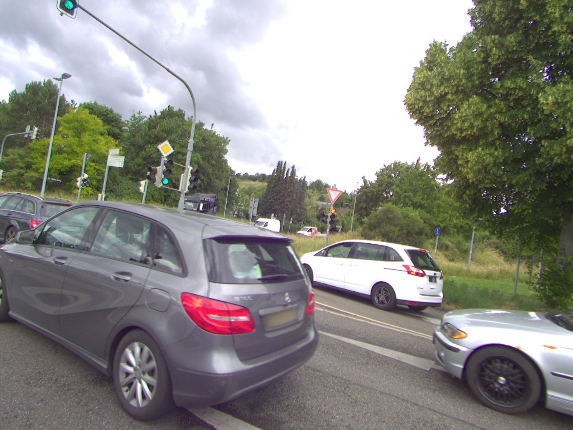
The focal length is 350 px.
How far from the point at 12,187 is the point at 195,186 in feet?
151

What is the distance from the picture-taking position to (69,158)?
148 feet

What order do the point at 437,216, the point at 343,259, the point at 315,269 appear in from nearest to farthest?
the point at 315,269 → the point at 343,259 → the point at 437,216

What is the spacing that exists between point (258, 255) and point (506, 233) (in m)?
12.0

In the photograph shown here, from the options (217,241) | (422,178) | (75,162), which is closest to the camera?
(217,241)

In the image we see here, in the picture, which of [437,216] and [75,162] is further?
[75,162]

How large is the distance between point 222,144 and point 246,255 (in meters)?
63.1

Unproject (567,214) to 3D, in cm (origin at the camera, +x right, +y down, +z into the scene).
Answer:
(823, -2, 1070)

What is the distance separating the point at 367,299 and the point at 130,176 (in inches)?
2040

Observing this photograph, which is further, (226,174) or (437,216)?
(226,174)

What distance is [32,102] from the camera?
154 feet

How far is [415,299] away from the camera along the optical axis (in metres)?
8.29

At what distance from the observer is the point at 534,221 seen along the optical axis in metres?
11.7

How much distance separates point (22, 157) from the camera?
4377 centimetres

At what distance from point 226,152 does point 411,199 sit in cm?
3895

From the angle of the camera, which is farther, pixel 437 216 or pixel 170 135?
pixel 170 135

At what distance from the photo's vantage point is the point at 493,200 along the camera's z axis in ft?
44.4

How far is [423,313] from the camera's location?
922 centimetres

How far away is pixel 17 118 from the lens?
46.5m

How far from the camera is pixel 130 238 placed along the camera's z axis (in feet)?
11.1

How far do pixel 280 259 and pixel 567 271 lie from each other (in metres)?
10.9

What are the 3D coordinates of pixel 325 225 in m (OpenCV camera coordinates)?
(8.72, 2.34, 80.15)

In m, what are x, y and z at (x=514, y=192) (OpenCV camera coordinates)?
(6.83, -0.65, 10.91)
